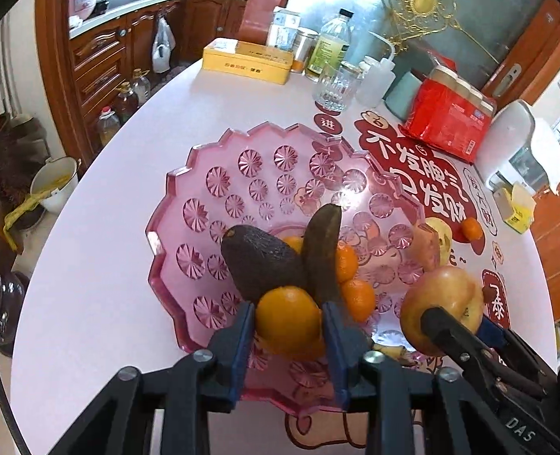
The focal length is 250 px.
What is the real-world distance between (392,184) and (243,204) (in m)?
0.170

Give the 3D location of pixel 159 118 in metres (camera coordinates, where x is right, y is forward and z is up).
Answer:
(-0.179, 0.325, 0.166)

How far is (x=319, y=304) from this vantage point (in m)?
0.195

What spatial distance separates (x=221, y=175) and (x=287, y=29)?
0.484m

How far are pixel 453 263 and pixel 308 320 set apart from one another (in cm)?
35.2

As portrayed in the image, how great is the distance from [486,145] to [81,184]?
36.08 inches

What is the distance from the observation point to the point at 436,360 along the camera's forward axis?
0.779 feet

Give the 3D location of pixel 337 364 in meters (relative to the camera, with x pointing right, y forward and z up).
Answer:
(0.019, 0.073, -0.045)

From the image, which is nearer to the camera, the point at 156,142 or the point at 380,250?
the point at 380,250

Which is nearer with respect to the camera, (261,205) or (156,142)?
(261,205)

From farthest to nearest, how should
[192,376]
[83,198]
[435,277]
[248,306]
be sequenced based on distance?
[83,198]
[435,277]
[248,306]
[192,376]

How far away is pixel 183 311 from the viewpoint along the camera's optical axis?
0.488 feet

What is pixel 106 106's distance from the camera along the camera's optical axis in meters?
1.007

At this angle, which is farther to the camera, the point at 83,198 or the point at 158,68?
the point at 158,68

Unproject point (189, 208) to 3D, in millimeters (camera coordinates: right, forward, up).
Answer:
(-75, 200, 16)

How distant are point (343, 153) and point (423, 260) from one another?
0.150 m

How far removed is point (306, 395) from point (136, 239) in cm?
20.7

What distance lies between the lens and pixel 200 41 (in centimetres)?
150.2

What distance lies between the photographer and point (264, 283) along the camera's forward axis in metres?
0.178

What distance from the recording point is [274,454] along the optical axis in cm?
15.2

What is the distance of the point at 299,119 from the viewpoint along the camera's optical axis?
0.407 meters

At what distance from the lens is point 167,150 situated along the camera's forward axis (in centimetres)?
29.4

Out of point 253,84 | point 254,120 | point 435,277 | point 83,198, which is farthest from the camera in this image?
point 253,84
